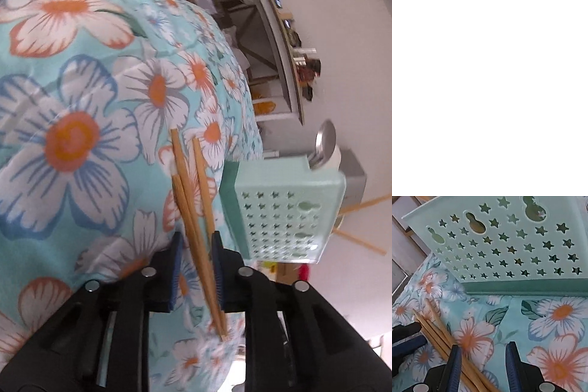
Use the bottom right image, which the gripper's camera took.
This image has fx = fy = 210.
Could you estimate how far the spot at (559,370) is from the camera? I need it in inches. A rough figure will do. 6
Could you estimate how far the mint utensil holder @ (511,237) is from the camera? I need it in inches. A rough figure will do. 7
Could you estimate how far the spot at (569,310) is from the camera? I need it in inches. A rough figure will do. 7
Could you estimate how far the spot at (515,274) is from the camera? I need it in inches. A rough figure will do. 9
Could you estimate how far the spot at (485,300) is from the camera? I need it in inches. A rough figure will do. 10
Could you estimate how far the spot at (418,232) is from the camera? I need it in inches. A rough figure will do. 9
